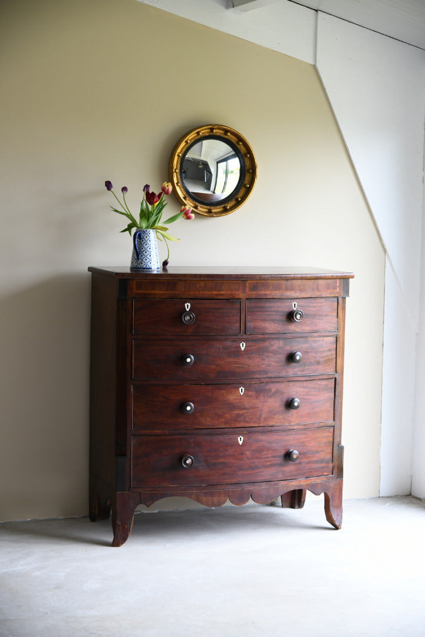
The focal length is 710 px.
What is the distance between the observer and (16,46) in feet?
10.0

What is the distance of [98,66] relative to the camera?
3.19m

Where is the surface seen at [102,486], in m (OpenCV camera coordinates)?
(-0.48, 0.73, 3.09)

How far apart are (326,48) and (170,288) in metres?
1.58

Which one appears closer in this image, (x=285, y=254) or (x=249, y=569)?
(x=249, y=569)

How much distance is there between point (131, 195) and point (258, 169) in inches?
25.5

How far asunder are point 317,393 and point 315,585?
2.67 ft

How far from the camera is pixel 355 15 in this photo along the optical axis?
344cm

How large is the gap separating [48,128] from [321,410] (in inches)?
67.9

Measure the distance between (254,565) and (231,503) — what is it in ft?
1.55

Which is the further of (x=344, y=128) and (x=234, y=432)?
(x=344, y=128)

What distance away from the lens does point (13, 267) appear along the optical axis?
314cm

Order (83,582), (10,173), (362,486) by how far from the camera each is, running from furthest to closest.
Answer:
(362,486), (10,173), (83,582)

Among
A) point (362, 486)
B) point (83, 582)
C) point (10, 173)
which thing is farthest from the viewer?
point (362, 486)

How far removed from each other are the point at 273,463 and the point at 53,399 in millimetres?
1037

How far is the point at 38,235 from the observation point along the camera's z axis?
10.4ft

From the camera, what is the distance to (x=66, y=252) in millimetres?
3207

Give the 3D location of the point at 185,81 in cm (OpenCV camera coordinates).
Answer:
(-12, -111, 332)

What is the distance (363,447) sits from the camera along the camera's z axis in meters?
3.72

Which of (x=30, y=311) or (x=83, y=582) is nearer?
(x=83, y=582)

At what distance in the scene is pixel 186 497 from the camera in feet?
10.6

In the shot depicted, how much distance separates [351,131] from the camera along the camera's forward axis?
359cm

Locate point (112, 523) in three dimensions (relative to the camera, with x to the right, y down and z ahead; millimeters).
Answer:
(-411, 845, 2930)
